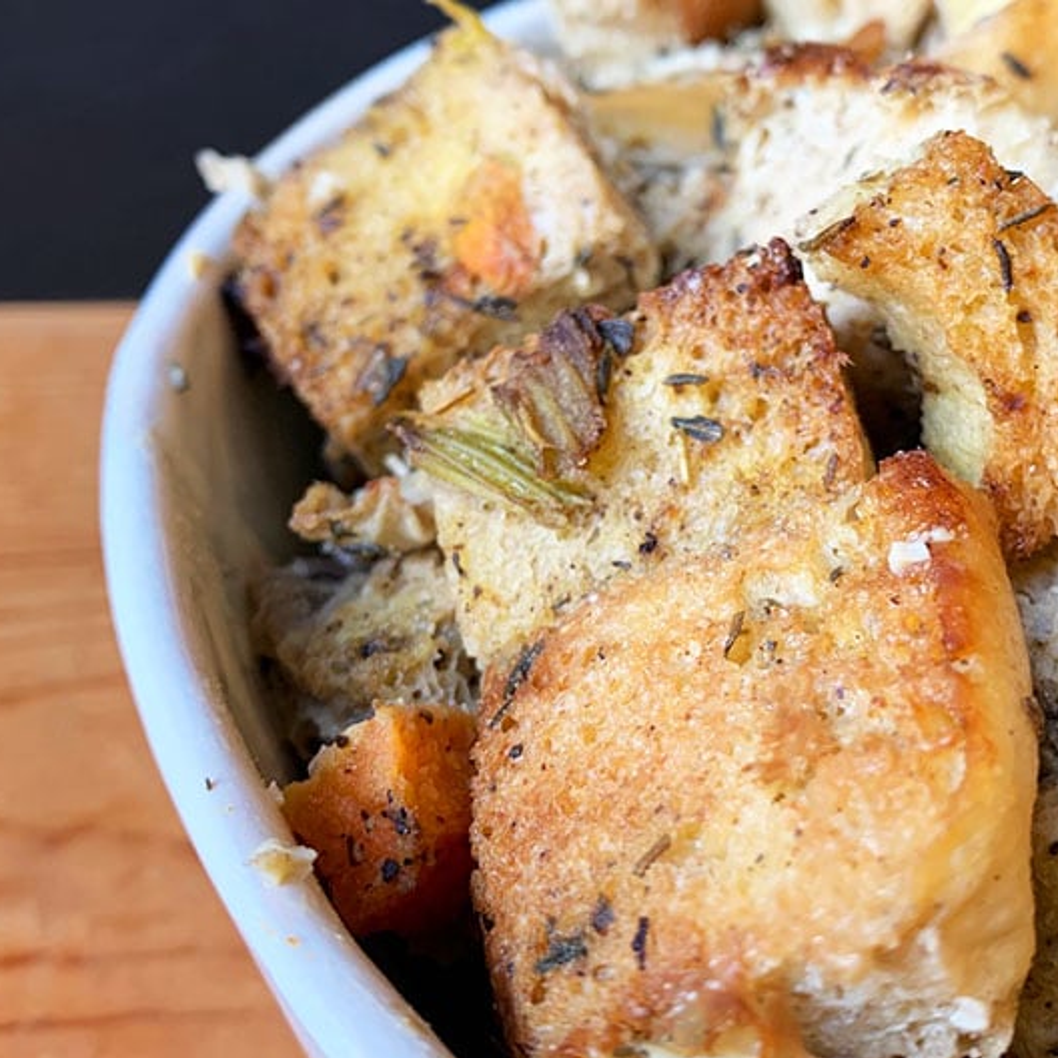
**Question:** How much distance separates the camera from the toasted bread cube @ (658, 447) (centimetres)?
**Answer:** 15.1 cm

